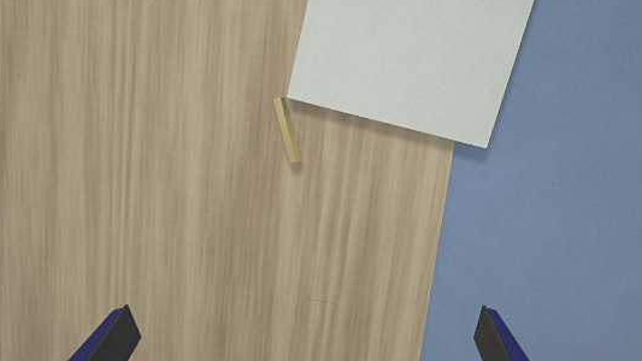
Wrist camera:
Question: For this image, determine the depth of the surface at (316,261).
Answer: 17.8 cm

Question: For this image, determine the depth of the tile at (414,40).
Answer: 14.9 cm

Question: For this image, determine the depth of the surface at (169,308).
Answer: 19.5 cm

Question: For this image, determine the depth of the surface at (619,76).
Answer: 14.5 cm

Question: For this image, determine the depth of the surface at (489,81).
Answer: 14.7 cm

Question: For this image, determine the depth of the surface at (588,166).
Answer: 15.2 cm

